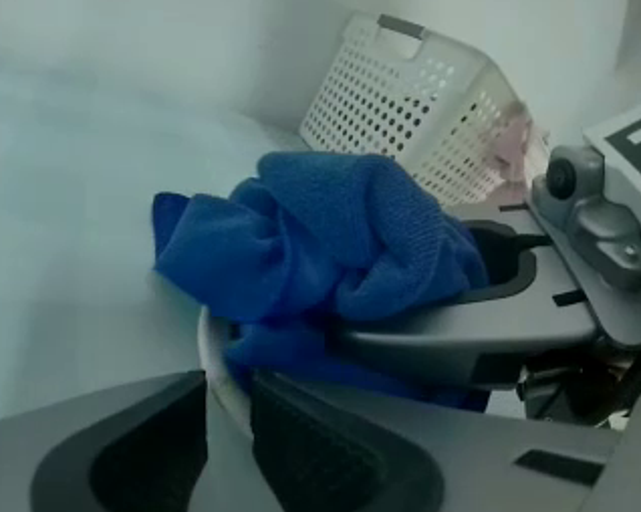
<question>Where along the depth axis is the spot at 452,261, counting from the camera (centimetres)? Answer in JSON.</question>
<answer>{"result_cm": 11.4}</answer>
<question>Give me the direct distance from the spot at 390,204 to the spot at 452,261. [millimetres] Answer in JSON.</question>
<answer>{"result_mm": 37}</answer>
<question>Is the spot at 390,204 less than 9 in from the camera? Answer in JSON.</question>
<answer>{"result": true}</answer>
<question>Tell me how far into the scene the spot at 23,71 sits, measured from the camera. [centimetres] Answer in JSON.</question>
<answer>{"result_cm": 18.6}</answer>
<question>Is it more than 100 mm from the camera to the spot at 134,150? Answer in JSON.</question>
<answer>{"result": true}</answer>
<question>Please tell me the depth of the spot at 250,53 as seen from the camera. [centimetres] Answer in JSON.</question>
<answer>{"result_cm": 36.7}</answer>
